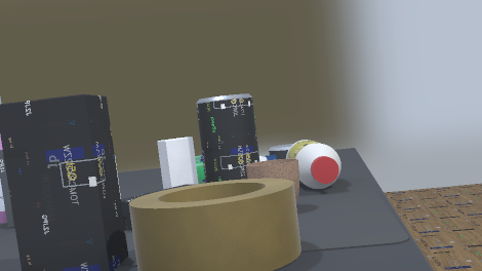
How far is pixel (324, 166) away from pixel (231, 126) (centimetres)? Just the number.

11.3

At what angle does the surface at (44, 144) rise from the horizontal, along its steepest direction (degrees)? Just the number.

90

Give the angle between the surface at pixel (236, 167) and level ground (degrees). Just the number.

90

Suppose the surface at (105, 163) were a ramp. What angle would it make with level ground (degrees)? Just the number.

90

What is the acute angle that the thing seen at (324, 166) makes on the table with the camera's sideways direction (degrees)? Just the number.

89

